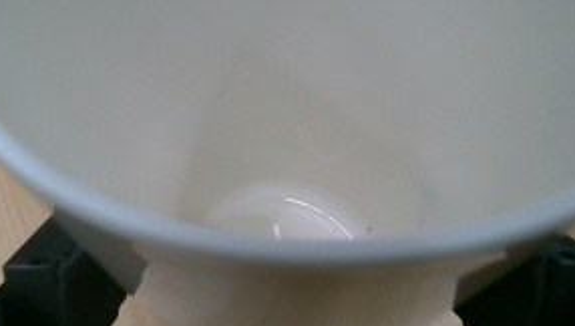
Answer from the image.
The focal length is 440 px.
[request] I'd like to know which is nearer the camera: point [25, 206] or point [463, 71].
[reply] Point [463, 71].
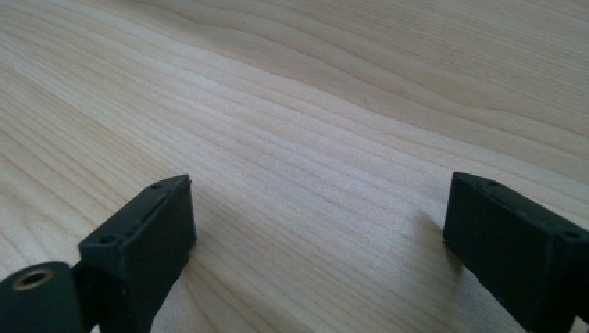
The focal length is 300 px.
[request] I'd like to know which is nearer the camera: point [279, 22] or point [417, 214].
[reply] Point [417, 214].
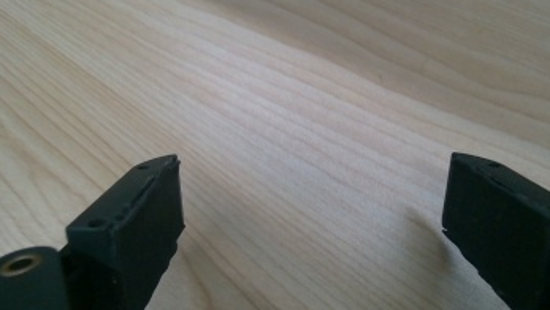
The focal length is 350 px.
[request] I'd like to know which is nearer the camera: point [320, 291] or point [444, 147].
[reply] Point [320, 291].
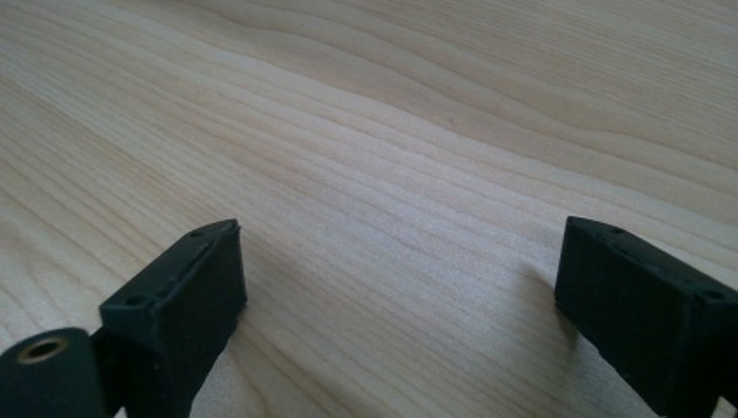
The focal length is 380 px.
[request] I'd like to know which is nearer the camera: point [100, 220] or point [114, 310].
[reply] Point [114, 310].
